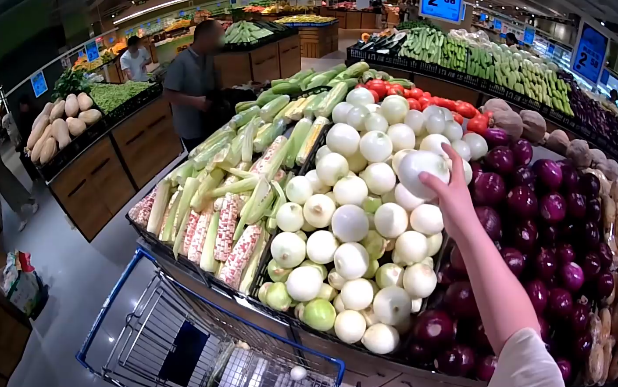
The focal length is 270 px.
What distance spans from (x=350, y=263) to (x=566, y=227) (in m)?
0.72

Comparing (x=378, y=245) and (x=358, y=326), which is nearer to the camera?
(x=358, y=326)

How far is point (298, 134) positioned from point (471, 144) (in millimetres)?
575

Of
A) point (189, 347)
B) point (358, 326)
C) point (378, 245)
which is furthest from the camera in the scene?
point (189, 347)

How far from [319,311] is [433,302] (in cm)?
29.8

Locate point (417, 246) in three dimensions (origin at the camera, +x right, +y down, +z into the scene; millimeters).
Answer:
(271, 129, 626)

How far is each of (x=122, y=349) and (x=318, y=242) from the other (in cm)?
72.5

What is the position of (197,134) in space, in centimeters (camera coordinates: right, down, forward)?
(-77.6, -41.8, 174.2)

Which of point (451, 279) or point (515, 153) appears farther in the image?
point (515, 153)

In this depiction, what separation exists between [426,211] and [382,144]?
21.7 centimetres

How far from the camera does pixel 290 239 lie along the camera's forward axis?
0.70 meters

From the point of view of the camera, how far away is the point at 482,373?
0.45m

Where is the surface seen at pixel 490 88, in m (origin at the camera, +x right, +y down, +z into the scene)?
(1.925, -1.181, 2.274)

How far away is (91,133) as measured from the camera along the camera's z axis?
1.82 meters

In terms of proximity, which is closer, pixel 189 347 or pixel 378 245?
pixel 378 245

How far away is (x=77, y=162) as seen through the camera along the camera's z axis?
170.2cm

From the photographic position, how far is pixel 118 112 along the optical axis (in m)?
2.07

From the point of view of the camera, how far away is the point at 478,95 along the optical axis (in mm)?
2546

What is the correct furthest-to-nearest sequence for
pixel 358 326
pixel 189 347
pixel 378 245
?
pixel 189 347 > pixel 378 245 > pixel 358 326

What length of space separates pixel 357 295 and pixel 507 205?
0.47 m

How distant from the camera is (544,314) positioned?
43.9cm

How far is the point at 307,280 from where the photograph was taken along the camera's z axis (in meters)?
0.64

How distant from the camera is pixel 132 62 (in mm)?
2787
